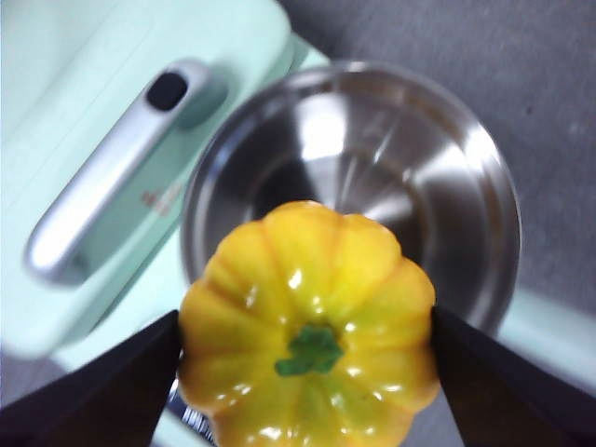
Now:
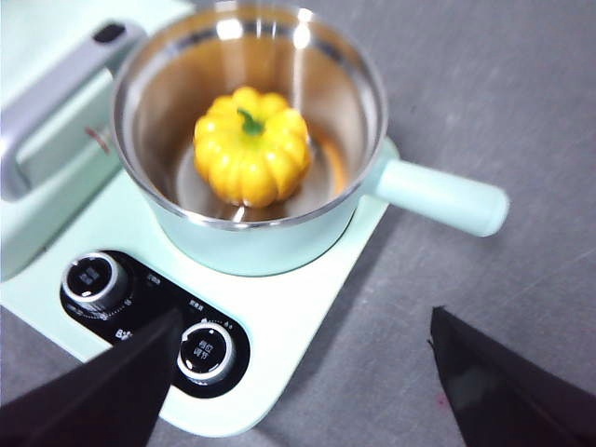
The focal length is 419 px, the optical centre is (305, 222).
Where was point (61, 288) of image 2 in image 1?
hidden
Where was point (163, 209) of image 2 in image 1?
hidden
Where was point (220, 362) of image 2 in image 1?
out of view
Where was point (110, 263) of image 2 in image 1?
hidden
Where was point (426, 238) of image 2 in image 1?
hidden
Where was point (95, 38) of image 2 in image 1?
[147, 98]
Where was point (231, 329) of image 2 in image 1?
hidden
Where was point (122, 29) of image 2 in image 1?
[180, 81]
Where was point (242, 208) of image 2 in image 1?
hidden
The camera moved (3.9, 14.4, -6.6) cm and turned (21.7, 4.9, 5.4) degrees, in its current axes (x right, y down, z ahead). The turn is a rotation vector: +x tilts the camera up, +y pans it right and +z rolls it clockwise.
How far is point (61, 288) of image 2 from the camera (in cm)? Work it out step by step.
Match in image 1: hidden, so can't triangulate
Depth by eye ≈ 27.1 cm
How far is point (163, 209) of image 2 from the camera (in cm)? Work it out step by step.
Match in image 1: hidden, so can't triangulate
Depth by eye ≈ 22.5 cm
